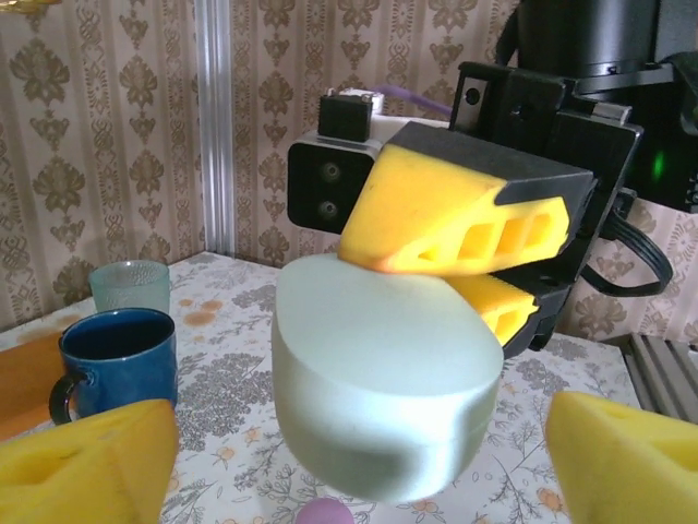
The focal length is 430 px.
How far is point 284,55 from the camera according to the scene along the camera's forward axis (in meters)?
0.698

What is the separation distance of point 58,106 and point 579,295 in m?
0.757

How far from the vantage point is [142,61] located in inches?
24.57

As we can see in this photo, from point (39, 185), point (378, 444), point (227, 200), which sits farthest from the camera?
point (227, 200)

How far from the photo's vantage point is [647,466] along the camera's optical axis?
64 mm

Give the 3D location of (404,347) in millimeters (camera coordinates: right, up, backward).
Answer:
(9, -14, -71)

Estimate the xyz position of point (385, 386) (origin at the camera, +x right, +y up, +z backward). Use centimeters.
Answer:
(0.5, -1.8, -6.3)

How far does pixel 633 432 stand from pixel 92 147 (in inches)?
26.73

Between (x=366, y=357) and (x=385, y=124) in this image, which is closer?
(x=366, y=357)

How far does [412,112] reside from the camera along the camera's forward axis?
2.118 feet

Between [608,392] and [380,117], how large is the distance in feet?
1.480

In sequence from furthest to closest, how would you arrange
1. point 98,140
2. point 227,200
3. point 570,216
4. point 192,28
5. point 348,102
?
point 227,200
point 192,28
point 98,140
point 348,102
point 570,216

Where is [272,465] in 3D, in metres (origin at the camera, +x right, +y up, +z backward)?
(-0.067, -0.167, -0.348)

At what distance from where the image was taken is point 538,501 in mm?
333

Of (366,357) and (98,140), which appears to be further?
(98,140)

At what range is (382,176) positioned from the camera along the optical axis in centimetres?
10.5

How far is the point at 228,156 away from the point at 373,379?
79.1 centimetres

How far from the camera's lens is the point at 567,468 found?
86 millimetres

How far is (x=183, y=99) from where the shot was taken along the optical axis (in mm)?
713

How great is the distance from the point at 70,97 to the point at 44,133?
60 mm

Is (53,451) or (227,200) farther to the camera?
(227,200)

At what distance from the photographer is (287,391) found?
0.225ft

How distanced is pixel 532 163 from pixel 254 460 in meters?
0.334
